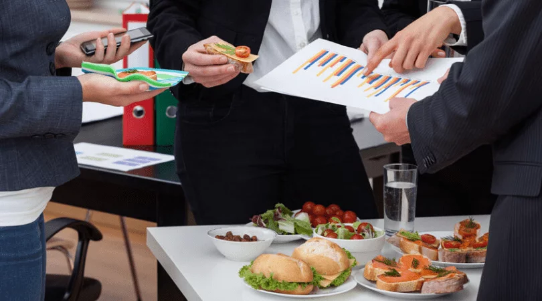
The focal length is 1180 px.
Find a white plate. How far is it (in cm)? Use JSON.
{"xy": [318, 291], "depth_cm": 193.5}
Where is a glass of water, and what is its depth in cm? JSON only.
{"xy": [399, 197], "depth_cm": 216.0}
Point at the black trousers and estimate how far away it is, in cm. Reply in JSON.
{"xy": [267, 156], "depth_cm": 232.1}
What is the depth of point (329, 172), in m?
2.382
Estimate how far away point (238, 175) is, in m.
2.324
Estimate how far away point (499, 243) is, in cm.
169.3
